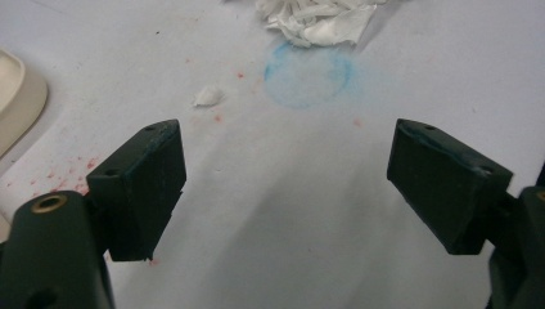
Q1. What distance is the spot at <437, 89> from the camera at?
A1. 12.6cm

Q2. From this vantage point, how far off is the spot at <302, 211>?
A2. 11.6cm

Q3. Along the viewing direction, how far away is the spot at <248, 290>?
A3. 10.8cm

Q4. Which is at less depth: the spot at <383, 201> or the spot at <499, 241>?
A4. the spot at <499, 241>

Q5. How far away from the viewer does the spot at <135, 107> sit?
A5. 16.7cm

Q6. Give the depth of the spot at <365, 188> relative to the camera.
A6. 11.4cm

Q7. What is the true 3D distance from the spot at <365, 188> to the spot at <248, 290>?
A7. 6.1cm

